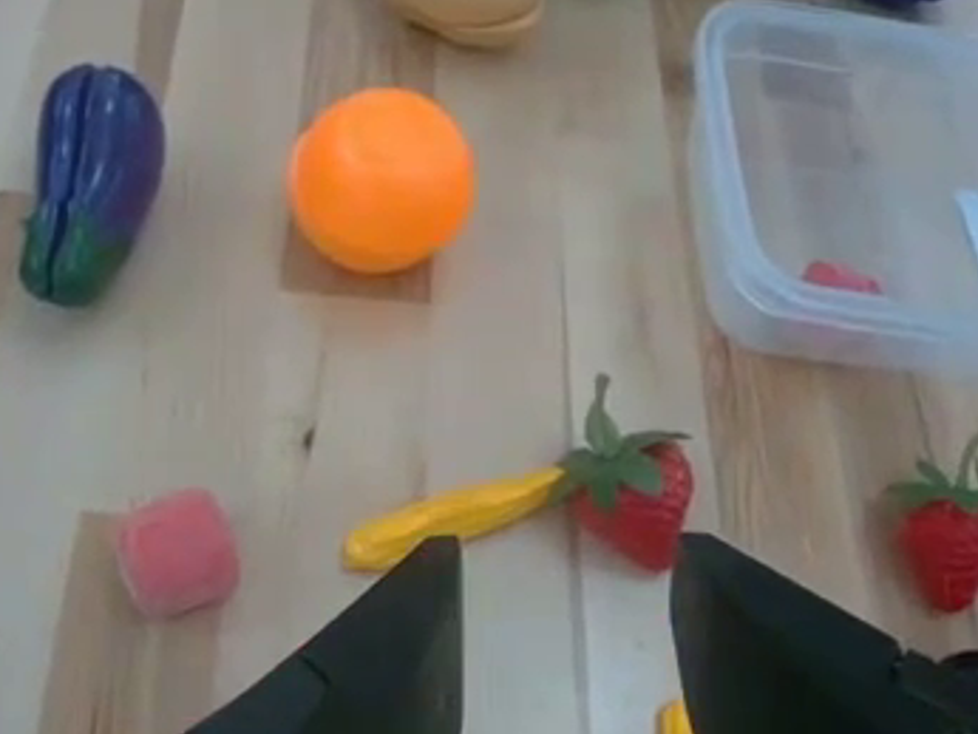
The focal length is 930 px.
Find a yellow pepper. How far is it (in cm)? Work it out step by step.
Location: (463, 514)
Edges: (345, 557), (560, 478)
Size in pixels = √((560 - 345)² + (557 - 478)²) = 229 px
Actual size ≈ 6.2 cm
Depth = focal length × actual size / size in pixels = 930 × 6.2 / 229 = 25.2 cm
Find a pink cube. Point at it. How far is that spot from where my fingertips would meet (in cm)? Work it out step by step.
Where the fingertips would meet: at (573, 565), depth ≈ 10.9 cm
Pink cube: at (174, 545), depth ≈ 21.5 cm
Forward = object depth - fingertip depth = 21.5 - 10.9 = 10.6 cm
Right of the fingertips ≈ -8.3 cm
Down from the fingertips ≈ 1.3 cm
Total distance = √(forward² + right² + down²) = √(10.6² + (-8.3)² + 1.3²) = 13.5 cm
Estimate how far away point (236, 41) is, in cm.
32.2
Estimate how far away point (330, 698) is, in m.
0.067
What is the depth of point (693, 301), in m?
0.308
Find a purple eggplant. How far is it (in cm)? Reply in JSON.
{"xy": [97, 120], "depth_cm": 25.5}
